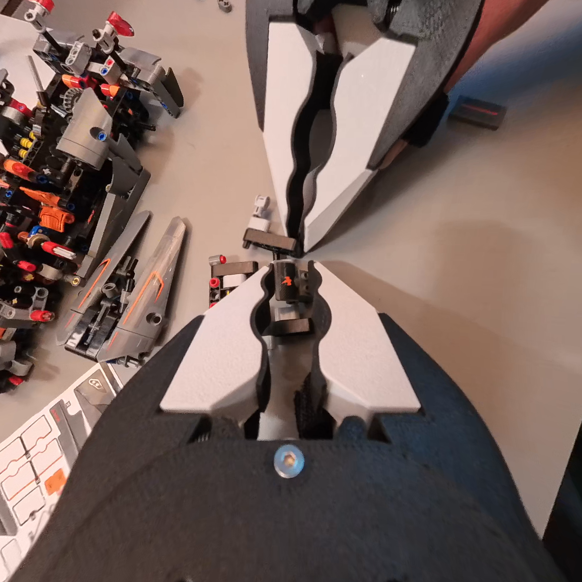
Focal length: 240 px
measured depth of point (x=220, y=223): 18.1 cm
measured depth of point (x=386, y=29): 9.0 cm
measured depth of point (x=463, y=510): 4.3 cm
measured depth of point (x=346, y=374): 7.1 cm
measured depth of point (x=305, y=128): 12.6 cm
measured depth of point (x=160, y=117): 20.7 cm
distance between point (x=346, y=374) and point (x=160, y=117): 25.3 cm
